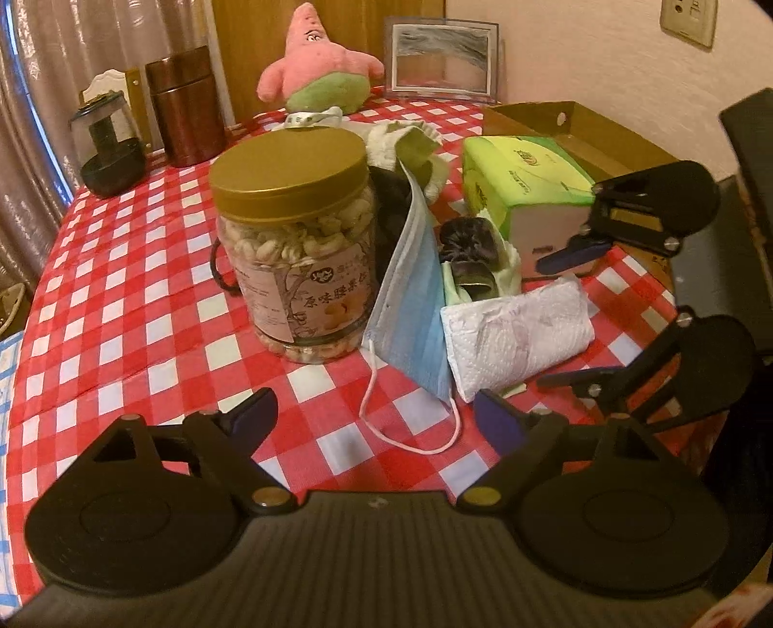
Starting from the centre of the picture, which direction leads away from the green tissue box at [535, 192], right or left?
Left

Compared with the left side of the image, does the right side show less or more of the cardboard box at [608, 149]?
More

